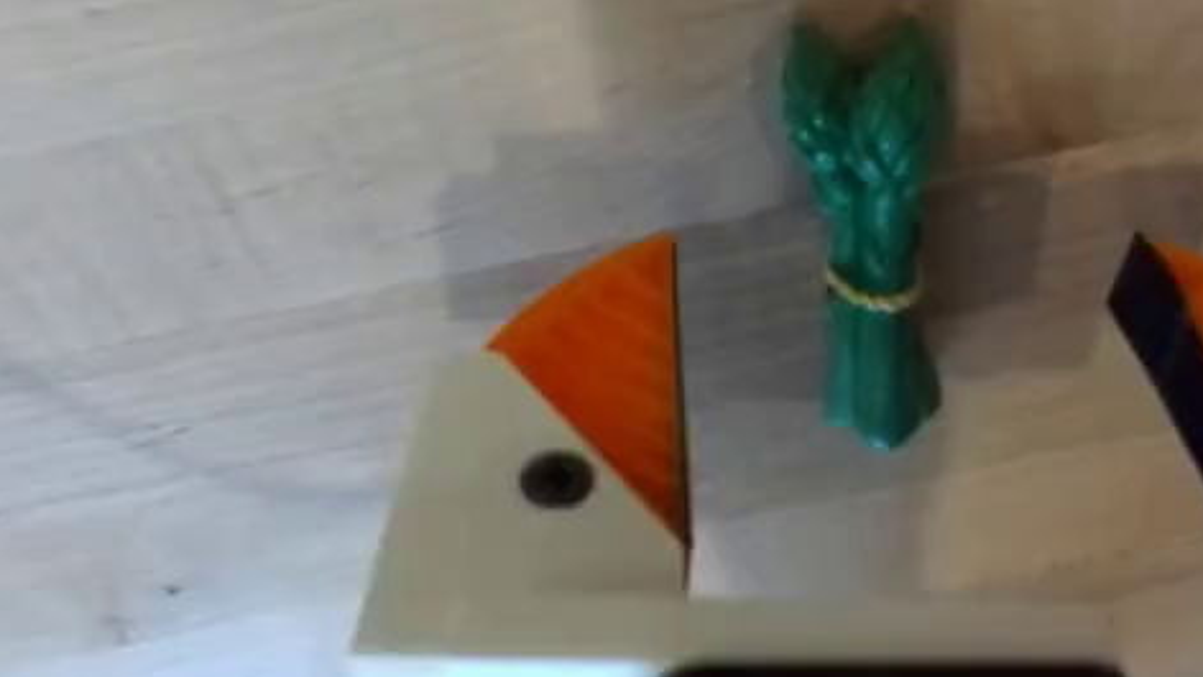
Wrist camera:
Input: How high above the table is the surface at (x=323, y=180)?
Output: 0.000 m
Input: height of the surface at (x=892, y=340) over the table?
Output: 0.024 m
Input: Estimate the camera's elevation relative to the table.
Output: 0.197 m
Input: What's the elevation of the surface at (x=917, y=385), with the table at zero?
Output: 0.021 m
